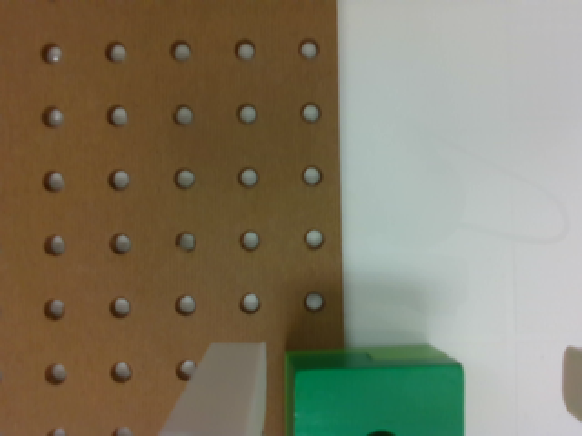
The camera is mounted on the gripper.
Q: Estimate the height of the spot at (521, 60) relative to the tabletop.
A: 0.0 inches
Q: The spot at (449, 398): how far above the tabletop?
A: 1.2 inches
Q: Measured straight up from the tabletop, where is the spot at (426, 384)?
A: 1.2 inches
